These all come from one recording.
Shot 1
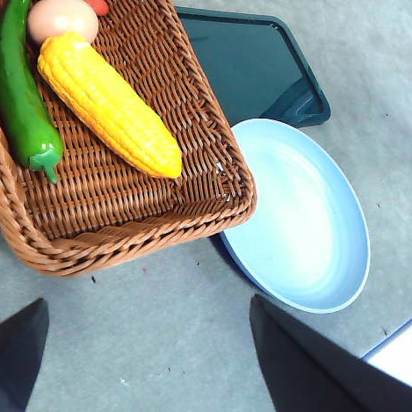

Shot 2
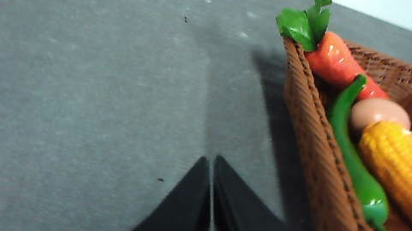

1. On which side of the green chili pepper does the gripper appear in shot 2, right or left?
Left
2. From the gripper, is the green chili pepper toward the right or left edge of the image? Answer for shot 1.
Left
